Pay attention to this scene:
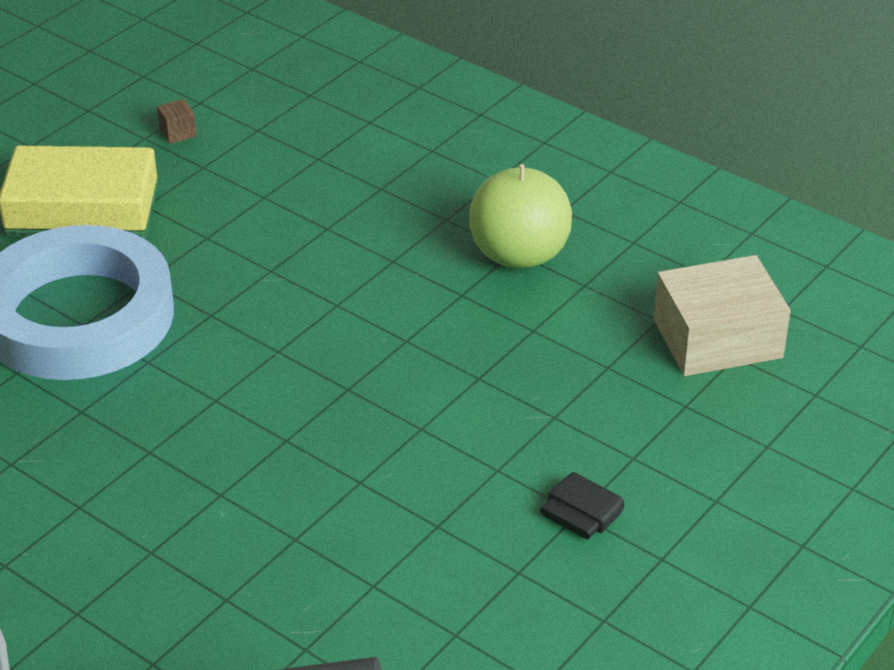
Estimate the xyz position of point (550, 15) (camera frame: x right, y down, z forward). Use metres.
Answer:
(0.079, -0.246, 1.510)

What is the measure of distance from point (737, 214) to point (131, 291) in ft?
1.23

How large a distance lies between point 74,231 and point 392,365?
0.21 meters

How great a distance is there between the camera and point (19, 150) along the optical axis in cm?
121.4

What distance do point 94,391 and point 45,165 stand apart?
7.16 inches

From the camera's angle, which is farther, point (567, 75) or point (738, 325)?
point (567, 75)

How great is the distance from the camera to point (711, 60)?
1433 mm

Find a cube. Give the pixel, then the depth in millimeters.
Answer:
(176,120), 1263 millimeters

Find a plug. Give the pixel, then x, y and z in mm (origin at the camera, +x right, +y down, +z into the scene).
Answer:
[582, 505], at (70, 88, 1010)

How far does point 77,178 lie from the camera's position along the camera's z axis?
1192 mm

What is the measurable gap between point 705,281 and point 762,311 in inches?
1.56

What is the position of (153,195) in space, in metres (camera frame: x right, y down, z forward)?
(-0.183, -0.087, 1.221)

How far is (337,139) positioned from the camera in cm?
127.5

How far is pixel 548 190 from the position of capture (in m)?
1.15

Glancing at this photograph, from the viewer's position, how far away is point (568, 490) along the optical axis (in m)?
1.02

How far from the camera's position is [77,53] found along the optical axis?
1353 millimetres

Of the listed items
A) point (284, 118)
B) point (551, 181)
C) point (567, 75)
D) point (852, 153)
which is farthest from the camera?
point (567, 75)

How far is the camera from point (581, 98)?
5.039ft
